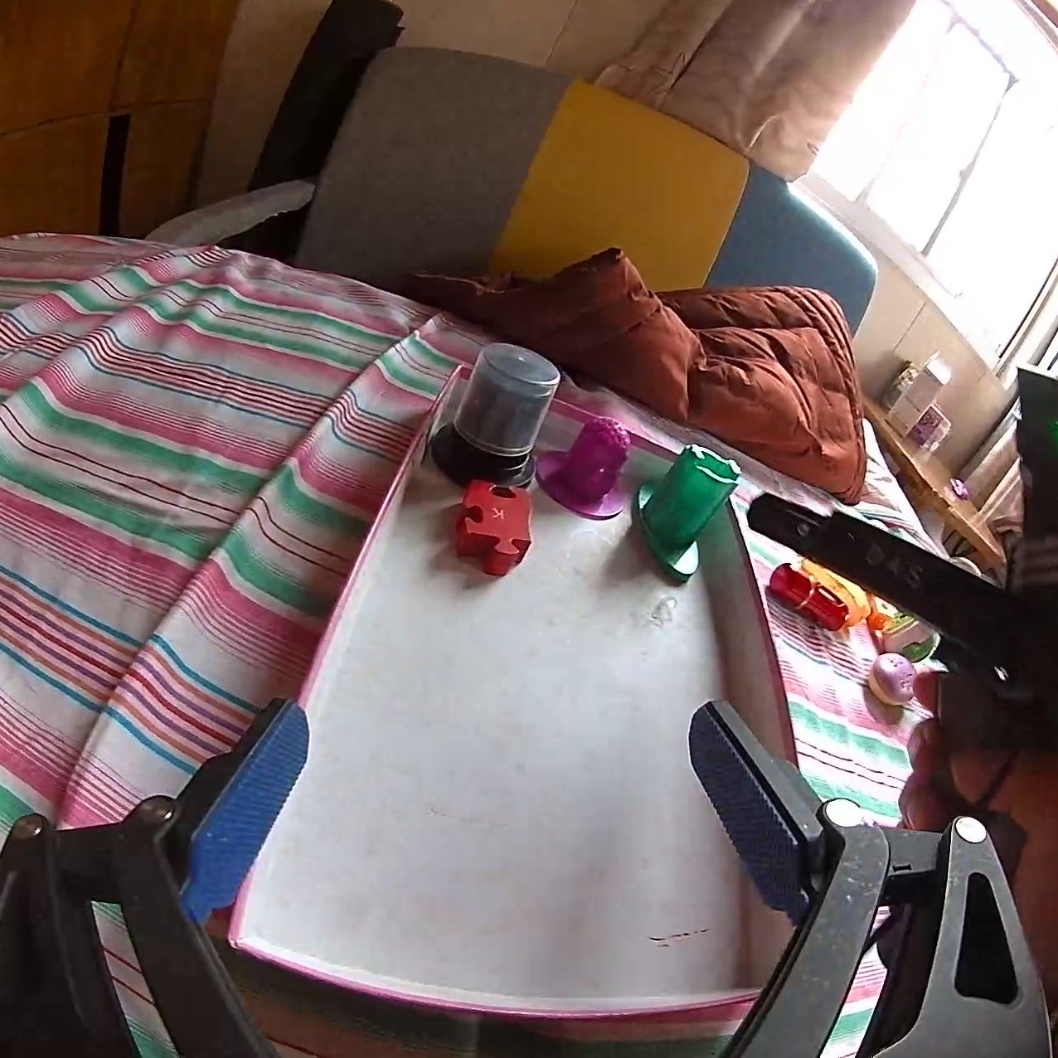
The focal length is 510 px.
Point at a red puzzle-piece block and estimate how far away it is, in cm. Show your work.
Location: (490, 531)
Endpoints: (457, 522), (531, 535)
Span in the image = sqrt((531 - 457)^2 + (535 - 522)^2) = 75 px
Real span: about 3.4 cm
Depth = focal length * real span / span in the image = 510 * 3.4 / 75 = 23.1 cm
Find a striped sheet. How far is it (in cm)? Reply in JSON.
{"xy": [117, 468], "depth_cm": 20.1}
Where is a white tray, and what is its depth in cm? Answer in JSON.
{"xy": [499, 831], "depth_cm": 15.5}
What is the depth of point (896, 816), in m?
0.220
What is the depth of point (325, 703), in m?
0.165
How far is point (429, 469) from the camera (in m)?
0.262
